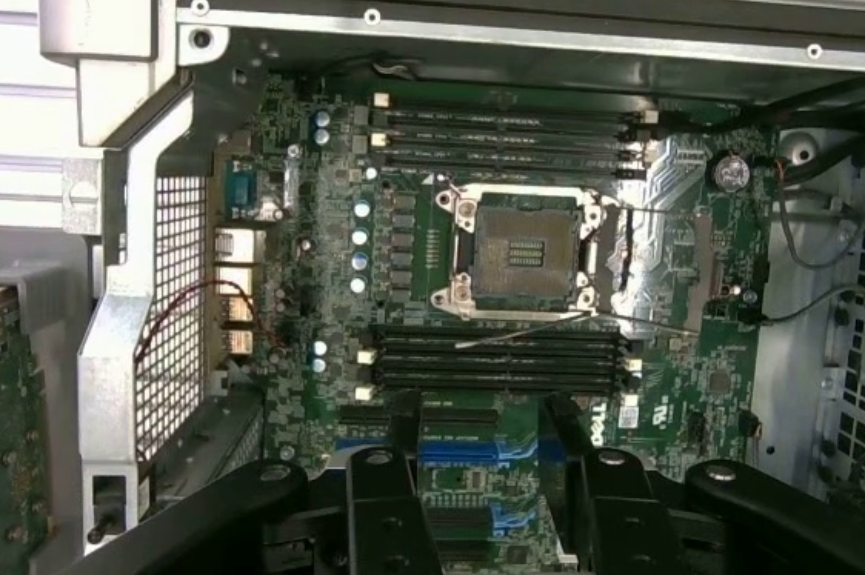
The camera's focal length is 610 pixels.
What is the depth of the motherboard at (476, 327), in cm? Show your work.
Real size ≈ 30.4 cm
Endpoints: (220, 312), (756, 345)
Apparent size = √((756 − 220)² + (345 − 312)²) = 537 px
Distance = focal length × real size ÷ apparent size = 610 × 30.4 ÷ 537 = 34.5 cm
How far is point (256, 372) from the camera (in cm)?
33.4
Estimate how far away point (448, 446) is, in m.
0.34
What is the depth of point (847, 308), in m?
0.37
